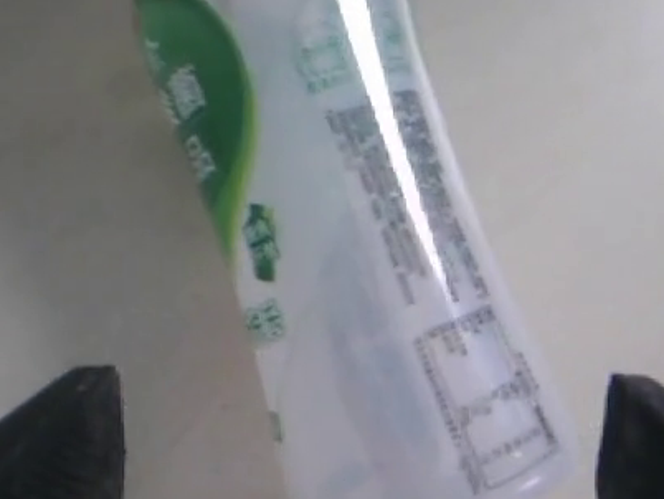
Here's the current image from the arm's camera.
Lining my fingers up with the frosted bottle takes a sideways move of 0.004 meters to the left.
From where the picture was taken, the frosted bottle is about 0.158 meters away.
